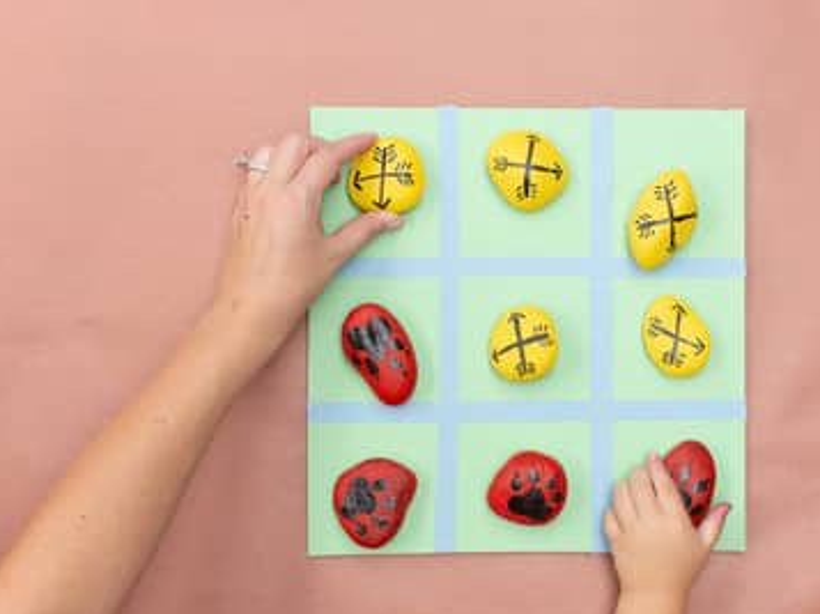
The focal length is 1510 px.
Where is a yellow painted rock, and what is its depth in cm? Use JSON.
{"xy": [662, 219], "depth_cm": 103.6}
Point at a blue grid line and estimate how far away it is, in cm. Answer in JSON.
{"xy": [449, 332], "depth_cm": 105.3}
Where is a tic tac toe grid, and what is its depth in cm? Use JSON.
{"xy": [557, 277], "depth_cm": 105.9}
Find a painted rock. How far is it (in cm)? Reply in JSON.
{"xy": [380, 352], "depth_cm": 102.6}
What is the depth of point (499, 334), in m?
1.040
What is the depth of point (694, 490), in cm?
104.7
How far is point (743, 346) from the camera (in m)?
1.067
